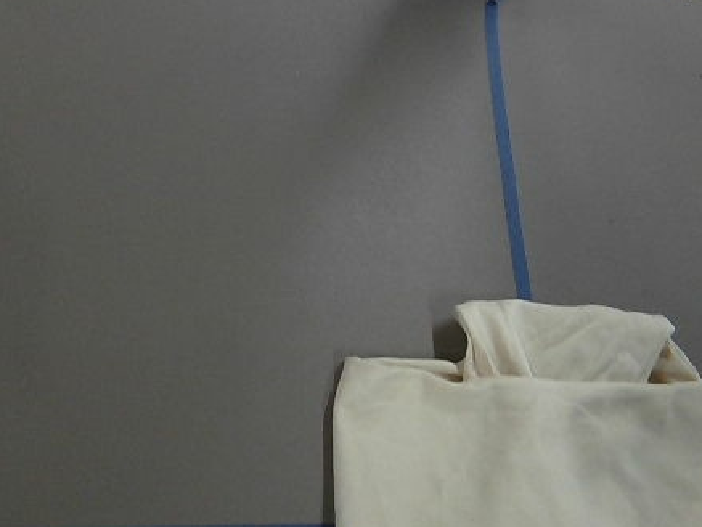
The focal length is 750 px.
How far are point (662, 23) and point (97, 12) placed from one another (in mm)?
416

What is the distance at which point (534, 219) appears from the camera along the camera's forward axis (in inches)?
18.18

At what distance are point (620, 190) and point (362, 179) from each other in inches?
7.30

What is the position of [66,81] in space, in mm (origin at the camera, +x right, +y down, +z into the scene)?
(-147, -94, 381)

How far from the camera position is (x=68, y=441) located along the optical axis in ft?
1.068

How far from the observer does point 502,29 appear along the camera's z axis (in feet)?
1.665

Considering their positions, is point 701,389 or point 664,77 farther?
point 664,77

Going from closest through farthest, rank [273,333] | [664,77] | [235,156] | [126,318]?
[126,318], [273,333], [235,156], [664,77]

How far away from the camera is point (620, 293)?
467 mm

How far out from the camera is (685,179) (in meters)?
0.522

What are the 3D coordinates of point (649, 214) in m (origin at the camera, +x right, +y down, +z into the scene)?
(0.198, -0.033, 0.499)

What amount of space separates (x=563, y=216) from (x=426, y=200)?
0.095 metres

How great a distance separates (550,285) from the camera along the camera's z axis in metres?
0.449

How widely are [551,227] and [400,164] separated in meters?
0.104

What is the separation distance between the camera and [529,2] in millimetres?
527

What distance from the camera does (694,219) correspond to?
0.512 metres

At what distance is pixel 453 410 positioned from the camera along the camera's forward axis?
1.298 ft

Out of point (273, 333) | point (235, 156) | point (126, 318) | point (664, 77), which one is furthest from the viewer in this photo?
point (664, 77)

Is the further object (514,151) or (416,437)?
(514,151)

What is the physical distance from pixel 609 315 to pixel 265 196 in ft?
0.703

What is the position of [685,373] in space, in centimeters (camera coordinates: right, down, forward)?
(20.4, 6.7, 46.3)

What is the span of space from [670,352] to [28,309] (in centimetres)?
36.4

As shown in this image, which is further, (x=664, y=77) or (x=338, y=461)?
(x=664, y=77)
